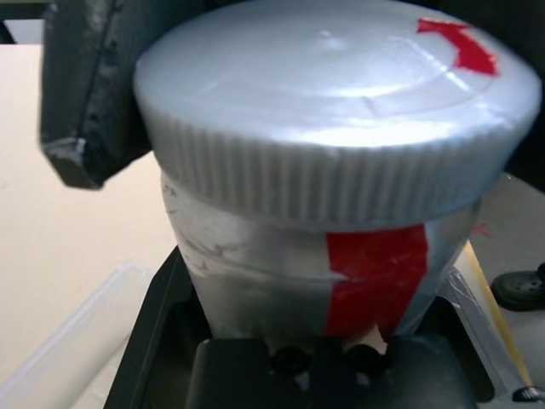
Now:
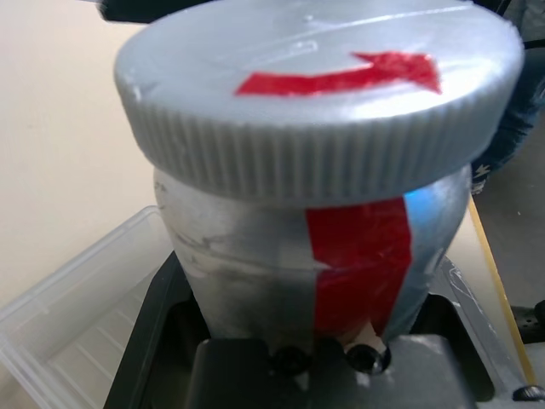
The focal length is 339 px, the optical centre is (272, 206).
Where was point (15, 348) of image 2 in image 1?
out of view
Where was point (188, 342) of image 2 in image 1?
on the gripper
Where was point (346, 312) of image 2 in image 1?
on the gripper
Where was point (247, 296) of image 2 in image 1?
on the gripper
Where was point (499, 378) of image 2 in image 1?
on the gripper
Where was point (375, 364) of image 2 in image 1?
on the gripper
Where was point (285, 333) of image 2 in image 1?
on the gripper
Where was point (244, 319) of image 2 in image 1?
on the gripper
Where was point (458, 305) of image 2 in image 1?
on the gripper
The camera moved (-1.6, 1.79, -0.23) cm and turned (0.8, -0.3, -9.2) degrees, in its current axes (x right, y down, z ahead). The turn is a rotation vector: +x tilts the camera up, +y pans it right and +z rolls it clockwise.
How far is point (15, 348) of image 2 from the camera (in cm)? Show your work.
In image 1: out of view, so can't triangulate
Depth ≈ 18.0 cm
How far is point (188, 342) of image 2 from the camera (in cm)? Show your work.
In image 1: it moves with the camera, so can't triangulate
Depth ≈ 8.2 cm
